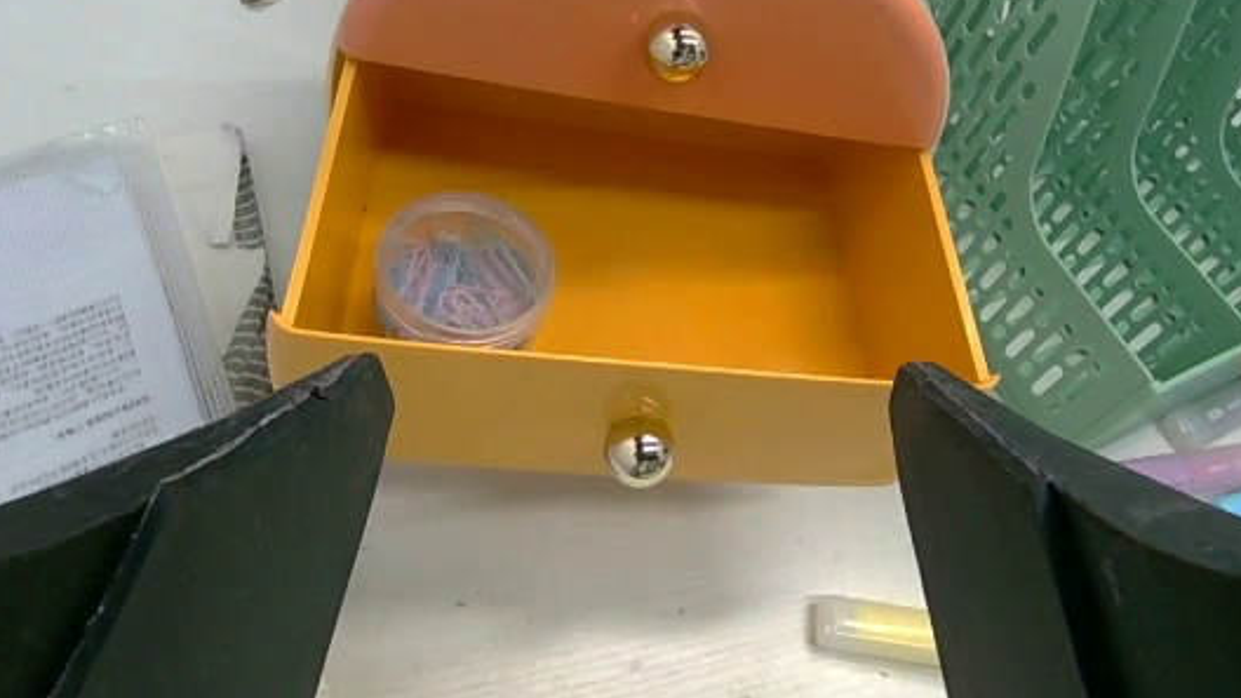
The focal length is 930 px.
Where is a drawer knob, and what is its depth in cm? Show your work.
Location: (642, 450)
Edge pixels: (639, 419), (639, 487)
Apparent size = 487 - 419 = 68 px
Actual size ~ 2.1 cm
Depth = focal length * actual size / apparent size = 930 * 2.1 / 68 = 28.7 cm
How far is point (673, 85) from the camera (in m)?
0.320
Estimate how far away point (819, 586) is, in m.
0.425
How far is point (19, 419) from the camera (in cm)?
37.5
